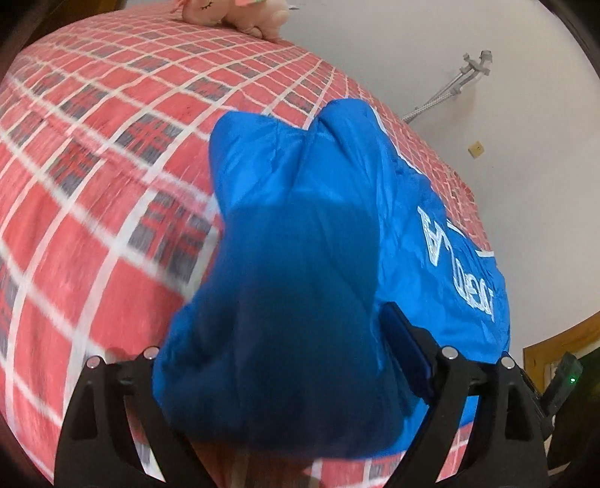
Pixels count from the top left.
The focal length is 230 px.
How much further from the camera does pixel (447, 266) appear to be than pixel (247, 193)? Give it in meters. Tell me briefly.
The gap is 0.05 m.
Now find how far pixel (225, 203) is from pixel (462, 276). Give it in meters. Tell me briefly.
Somewhere around 0.23 m.
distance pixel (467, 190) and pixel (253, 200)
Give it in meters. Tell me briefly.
My estimate is 1.03 m.
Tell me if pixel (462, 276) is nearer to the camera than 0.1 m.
No
